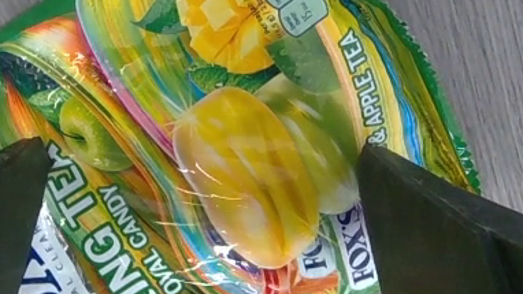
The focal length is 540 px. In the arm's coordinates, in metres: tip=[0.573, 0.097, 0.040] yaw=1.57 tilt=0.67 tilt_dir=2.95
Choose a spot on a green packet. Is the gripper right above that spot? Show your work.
Green packet: at (204, 89)
Where the gripper would land: (199, 153)
Gap right in the image ≈ -0.002 m
Gap up in the image ≈ 0.023 m
Image right, in the arm's axes = (cos(yaw), sin(yaw)) = (cos(1.57), sin(1.57)) = (0.001, 1.000)
Image up, in the arm's axes = (-sin(yaw), cos(yaw)) = (-1.000, 0.001)
Move = gap right × image right + gap up × image up = -0.002 × (0.001, 1.000) + 0.023 × (-1.000, 0.001) = (-0.023, -0.002) m
Goal = tip + move = (0.573, 0.097) + (-0.023, -0.002) = (0.550, 0.095) m
Distance to move = √((-0.023)² + (-0.002)²) = 0.023 m
Lined up (within 0.02 m)? 0.023 ≥ 0.02, so no
